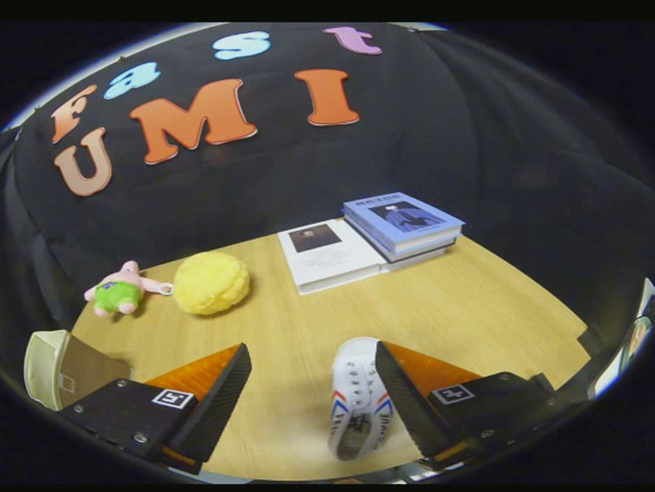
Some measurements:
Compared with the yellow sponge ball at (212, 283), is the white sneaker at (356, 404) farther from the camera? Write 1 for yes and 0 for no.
0
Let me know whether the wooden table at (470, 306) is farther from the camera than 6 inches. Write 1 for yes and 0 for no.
1
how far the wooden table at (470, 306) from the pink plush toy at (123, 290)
~28.5 inches.
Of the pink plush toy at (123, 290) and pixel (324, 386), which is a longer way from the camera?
The pink plush toy at (123, 290).
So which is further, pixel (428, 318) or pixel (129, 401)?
Pixel (428, 318).
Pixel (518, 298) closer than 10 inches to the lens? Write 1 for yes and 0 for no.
0
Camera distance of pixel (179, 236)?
~28.5 inches.
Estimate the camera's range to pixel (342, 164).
~29.0 inches.
